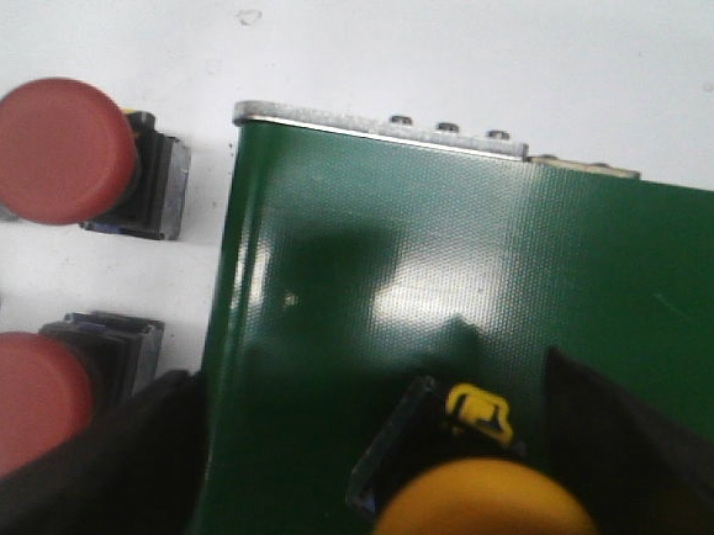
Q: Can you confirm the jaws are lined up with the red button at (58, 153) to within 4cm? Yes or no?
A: no
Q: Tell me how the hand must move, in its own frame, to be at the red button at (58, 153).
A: 7.9cm left, 4.5cm up, 6.1cm forward
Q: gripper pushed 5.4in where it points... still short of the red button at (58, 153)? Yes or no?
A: no
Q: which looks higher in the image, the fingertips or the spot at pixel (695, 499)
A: the fingertips
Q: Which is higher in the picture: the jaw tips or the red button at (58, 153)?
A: the red button at (58, 153)
